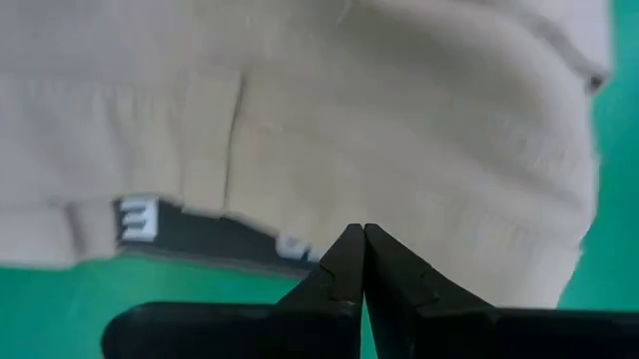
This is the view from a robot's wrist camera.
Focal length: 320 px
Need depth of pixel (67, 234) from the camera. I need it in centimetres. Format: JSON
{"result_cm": 13.8}

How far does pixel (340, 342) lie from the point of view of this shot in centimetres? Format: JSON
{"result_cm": 3.6}

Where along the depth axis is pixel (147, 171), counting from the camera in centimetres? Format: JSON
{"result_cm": 14.0}

